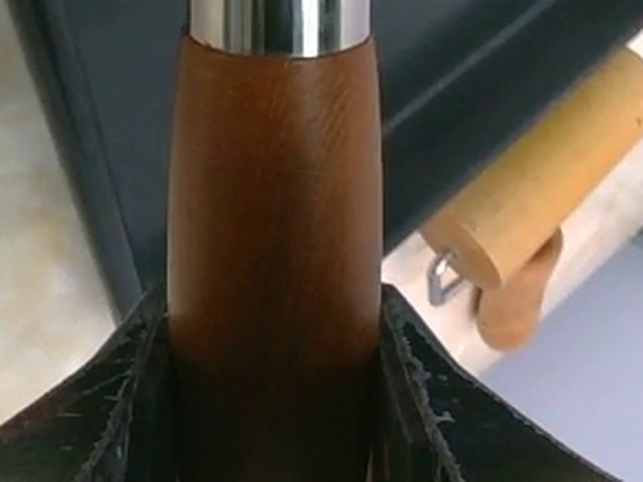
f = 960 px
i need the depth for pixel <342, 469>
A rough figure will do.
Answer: 0.12 meters
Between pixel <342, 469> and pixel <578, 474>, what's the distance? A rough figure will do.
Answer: 0.05 meters
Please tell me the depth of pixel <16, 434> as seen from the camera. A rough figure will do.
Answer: 0.09 meters
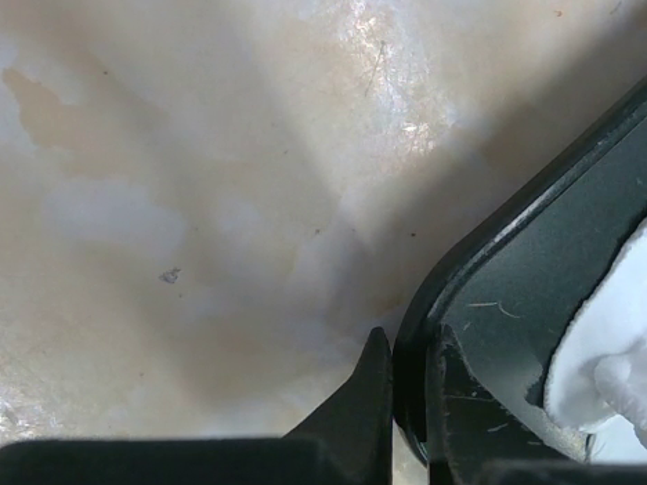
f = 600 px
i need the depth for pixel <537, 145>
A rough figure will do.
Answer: 0.15 meters
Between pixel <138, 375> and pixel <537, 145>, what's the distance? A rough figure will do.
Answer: 0.11 meters
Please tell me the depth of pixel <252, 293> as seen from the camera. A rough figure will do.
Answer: 0.14 meters
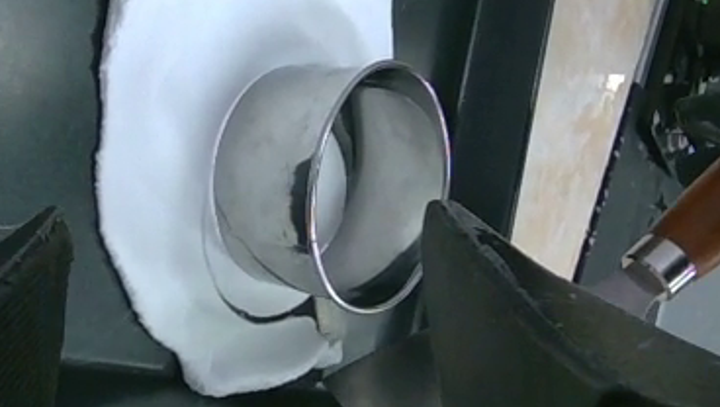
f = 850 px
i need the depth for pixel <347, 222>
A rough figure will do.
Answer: 0.27 meters
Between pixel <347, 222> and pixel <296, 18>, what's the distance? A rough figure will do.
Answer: 0.07 meters
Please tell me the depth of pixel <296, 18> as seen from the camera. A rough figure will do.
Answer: 0.25 meters
